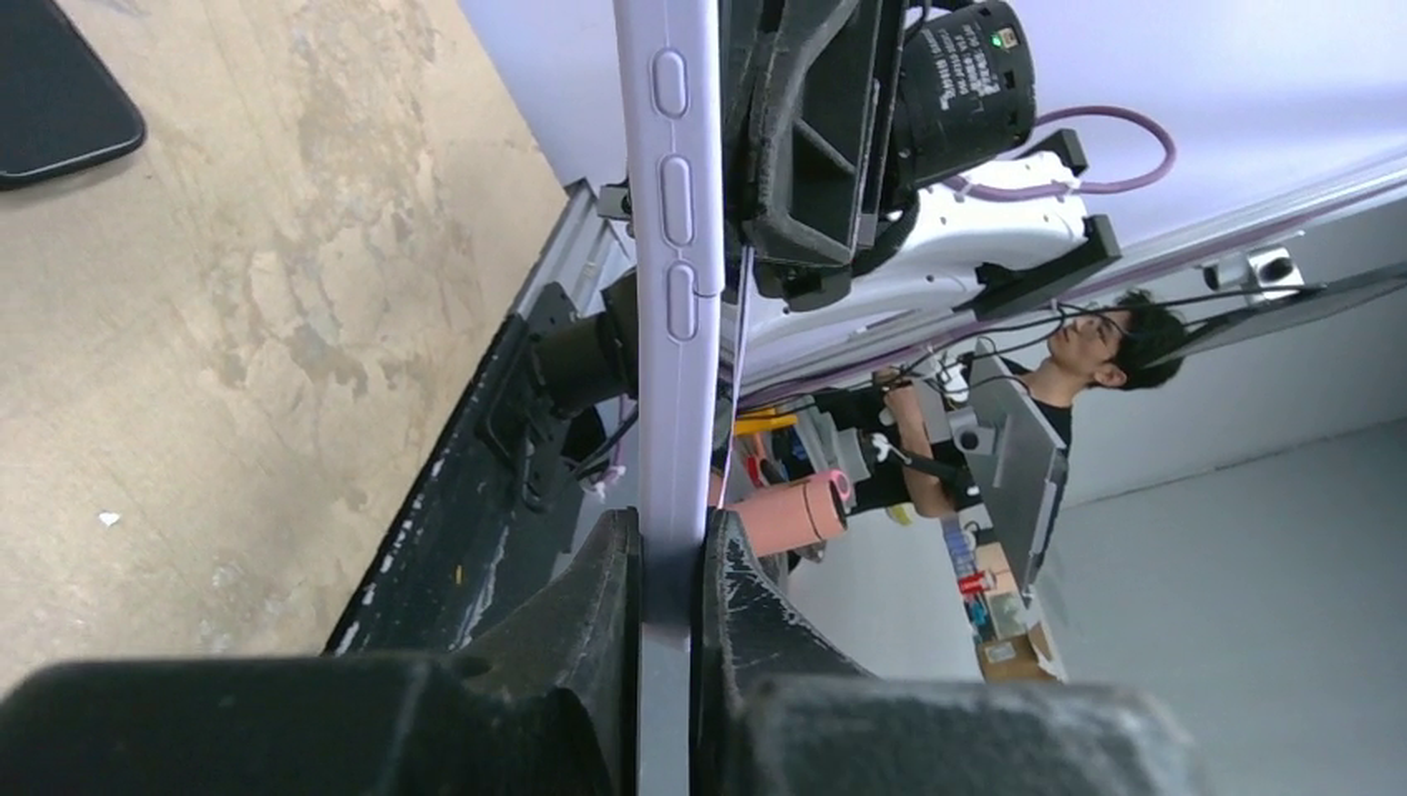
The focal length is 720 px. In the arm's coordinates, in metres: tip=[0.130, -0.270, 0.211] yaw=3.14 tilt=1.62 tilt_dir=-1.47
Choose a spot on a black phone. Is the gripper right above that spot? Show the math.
Black phone: at (70, 116)
Going straight down, the gripper lands at: (39, 723)
Offset right in the picture: about -0.121 m (measured in the arm's xy plane; from this camera angle, the point appears right of the landing spot)
Offset up in the picture: about 0.166 m
Picture right, in the arm's axes = (cos(yaw), sin(yaw)) = (cos(3.14), sin(3.14)) = (-1.000, 0.002)
Picture up, in the arm's axes = (-sin(yaw), cos(yaw)) = (-0.002, -1.000)
Move = offset right * picture right + offset up * picture up = -0.121 * (-1.000, 0.002) + 0.166 * (-0.002, -1.000) = (0.121, -0.166) m
Target = tip + move = (0.130, -0.270) + (0.121, -0.166) = (0.251, -0.436) m
Length of the move = sqrt(0.121^2 + (-0.166)^2) = 0.205 m
Lined up (within 0.02 m)? 0.205 >= 0.02, so no
